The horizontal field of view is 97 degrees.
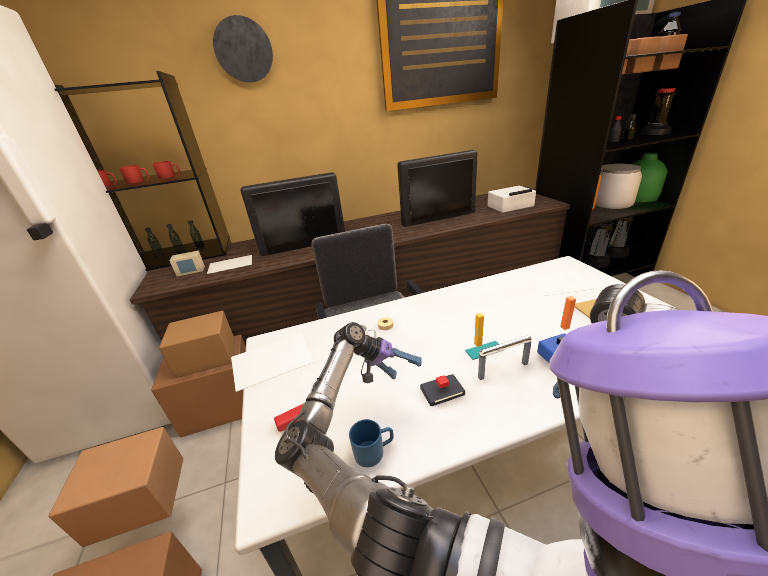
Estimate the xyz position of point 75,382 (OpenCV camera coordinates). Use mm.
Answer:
(-1626, 498, 1783)

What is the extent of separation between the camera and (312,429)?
707 mm

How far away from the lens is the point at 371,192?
3.288 meters

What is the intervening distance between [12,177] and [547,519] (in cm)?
257.0

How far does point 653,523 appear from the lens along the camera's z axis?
0.193 metres

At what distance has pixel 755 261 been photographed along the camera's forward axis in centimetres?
228.5

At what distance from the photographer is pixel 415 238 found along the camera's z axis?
2.230 metres

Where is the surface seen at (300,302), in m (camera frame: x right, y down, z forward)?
(-0.543, 0.094, 2.203)

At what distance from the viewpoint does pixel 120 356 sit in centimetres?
179.5

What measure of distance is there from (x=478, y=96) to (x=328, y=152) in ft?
4.869

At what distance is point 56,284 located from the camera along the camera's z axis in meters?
1.551

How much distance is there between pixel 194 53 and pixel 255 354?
92.50 inches

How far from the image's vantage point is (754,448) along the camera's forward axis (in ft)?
0.541

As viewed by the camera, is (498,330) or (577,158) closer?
(498,330)

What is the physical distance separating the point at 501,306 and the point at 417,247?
87.1 cm

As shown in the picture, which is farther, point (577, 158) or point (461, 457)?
point (577, 158)

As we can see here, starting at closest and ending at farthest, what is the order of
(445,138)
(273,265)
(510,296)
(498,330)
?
(498,330), (510,296), (273,265), (445,138)

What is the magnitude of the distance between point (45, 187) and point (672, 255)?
4.034m

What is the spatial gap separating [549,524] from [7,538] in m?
2.488

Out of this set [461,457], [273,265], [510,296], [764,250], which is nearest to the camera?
[461,457]

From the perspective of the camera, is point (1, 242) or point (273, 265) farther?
point (273, 265)

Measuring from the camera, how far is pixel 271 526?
0.839m

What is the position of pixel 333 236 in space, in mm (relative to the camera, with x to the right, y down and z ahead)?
(-283, -289, 1897)
